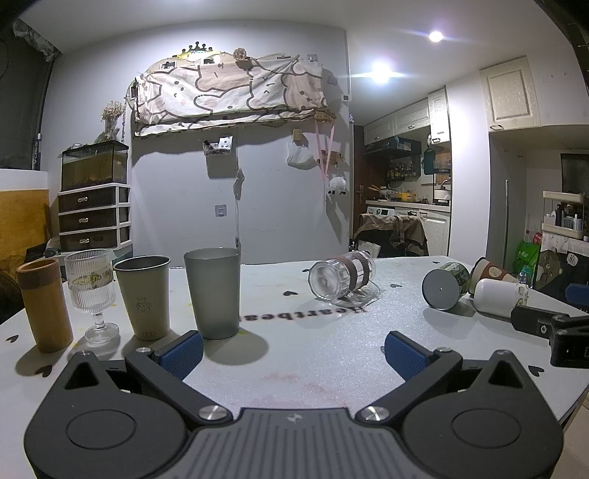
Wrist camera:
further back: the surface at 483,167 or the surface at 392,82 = surface at 392,82
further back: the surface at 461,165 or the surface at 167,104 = surface at 461,165
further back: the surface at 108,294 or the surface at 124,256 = surface at 124,256
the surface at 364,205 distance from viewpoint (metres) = 3.5
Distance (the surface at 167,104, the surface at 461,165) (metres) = 2.0
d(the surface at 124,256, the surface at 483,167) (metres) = 2.2
